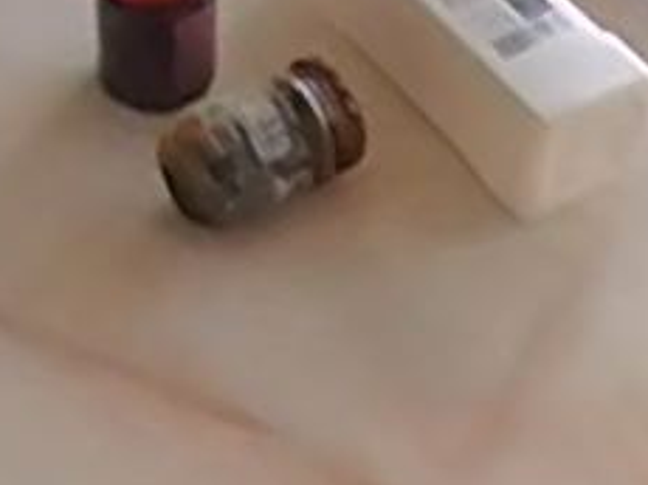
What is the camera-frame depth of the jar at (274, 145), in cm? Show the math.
Edges: (169, 195), (359, 103)
Actual size across the line of sight ≈ 11.2 cm
Size in pixels = √((359 − 169)² + (195 − 103)²) = 211 px
Focal length ≈ 1740 px
Depth = focal length × actual size / size in pixels = 1740 × 11.2 / 211 = 92.4 cm
